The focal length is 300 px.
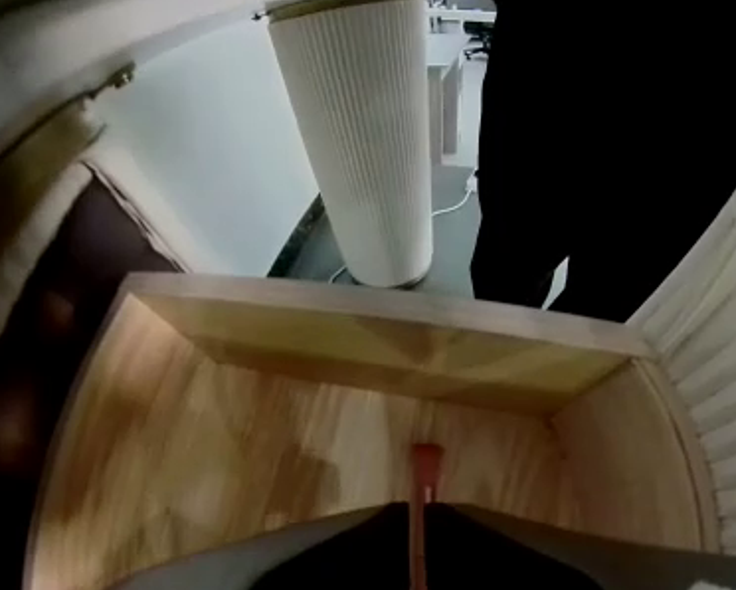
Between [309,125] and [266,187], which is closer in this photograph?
[309,125]

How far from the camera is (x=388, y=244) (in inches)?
32.36

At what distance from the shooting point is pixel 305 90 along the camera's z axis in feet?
1.744

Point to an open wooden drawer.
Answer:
[398, 335]

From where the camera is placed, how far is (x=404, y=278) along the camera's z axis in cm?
93.2

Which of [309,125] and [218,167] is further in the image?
[218,167]

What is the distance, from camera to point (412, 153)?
651mm

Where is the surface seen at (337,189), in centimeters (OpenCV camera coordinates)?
(-7.3, -24.7, 70.6)

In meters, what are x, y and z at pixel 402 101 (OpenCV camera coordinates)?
(0.056, -0.377, 0.551)

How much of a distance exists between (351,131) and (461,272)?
583 millimetres

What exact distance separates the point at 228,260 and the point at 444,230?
2.489 feet

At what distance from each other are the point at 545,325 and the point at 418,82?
620mm

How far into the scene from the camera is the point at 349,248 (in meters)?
0.869

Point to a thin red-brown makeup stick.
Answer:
(420,462)

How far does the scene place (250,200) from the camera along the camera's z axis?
999 millimetres

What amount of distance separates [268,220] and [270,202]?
2.47 inches

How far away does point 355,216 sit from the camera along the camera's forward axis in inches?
29.89

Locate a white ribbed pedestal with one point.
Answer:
(372, 137)

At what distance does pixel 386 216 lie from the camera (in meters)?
0.752
